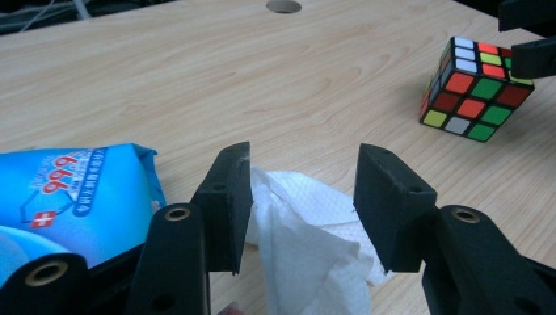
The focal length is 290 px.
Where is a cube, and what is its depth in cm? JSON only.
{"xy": [474, 95], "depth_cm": 21.4}
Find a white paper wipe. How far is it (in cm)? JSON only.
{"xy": [321, 264], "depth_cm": 15.5}
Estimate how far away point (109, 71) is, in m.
0.277
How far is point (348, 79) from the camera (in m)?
0.287
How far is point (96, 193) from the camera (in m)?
0.116
